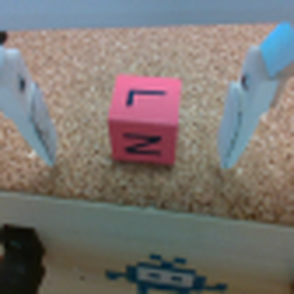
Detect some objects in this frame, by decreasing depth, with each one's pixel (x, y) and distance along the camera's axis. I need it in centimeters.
1. black plastic part: [22, 271]; 23.5 cm
2. pink letter cube: [141, 110]; 18.7 cm

